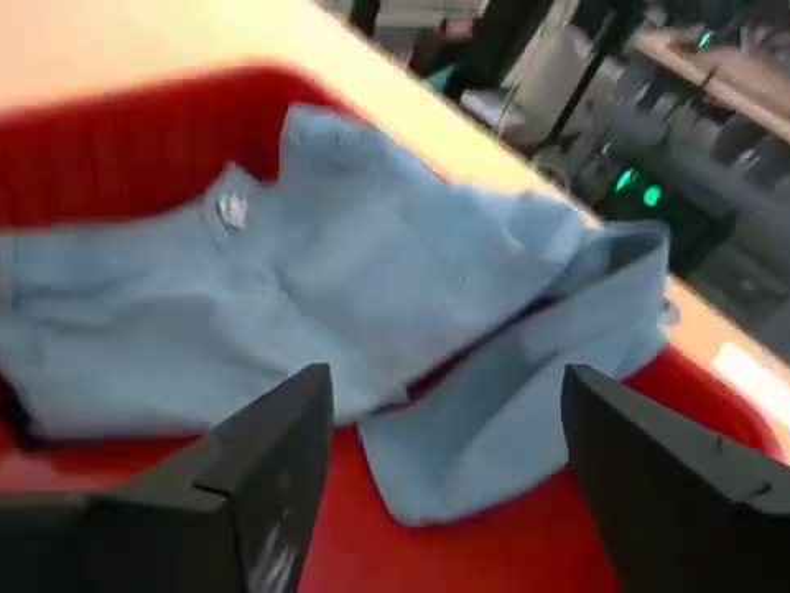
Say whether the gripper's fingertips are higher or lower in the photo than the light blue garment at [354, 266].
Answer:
lower
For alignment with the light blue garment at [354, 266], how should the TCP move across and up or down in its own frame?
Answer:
0.051 m to the left / 0.082 m down
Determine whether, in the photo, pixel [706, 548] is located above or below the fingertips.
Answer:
below
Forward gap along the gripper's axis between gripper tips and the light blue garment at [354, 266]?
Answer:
0.351 m
